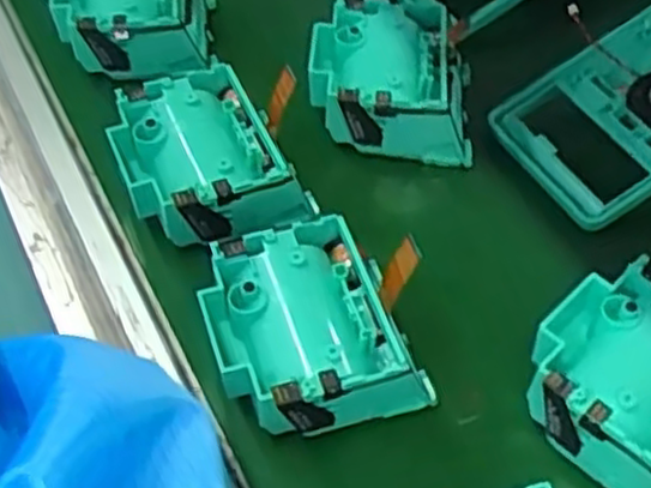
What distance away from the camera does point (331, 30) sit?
431mm

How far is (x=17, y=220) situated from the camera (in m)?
0.40

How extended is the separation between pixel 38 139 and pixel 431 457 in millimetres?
242

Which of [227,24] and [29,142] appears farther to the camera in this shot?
[227,24]

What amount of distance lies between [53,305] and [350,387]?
146 millimetres

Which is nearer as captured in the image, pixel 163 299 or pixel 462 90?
pixel 163 299

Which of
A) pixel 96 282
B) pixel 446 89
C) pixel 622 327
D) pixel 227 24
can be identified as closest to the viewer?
pixel 622 327

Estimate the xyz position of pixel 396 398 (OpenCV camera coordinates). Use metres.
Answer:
(0.026, 0.058, 0.333)

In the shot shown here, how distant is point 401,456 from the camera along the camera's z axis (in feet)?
1.12

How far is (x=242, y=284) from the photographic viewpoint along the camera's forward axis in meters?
0.34

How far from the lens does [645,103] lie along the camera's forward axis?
0.44 m

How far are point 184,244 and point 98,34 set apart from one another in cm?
12.7

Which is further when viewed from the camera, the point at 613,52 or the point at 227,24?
the point at 227,24

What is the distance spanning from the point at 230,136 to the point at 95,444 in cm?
16.7

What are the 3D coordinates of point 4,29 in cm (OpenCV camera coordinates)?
(-18.2, -12.2, 49.7)

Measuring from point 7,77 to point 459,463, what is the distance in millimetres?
304

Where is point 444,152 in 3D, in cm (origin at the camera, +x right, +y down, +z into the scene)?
(5.6, -4.3, 42.2)

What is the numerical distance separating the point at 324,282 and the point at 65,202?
0.14 m

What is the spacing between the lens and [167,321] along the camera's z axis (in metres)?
0.38

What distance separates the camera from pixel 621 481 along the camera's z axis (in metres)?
0.31

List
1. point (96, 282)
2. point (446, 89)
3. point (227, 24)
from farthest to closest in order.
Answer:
point (227, 24) > point (446, 89) > point (96, 282)

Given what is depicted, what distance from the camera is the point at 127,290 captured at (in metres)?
0.38

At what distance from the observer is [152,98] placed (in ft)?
1.31
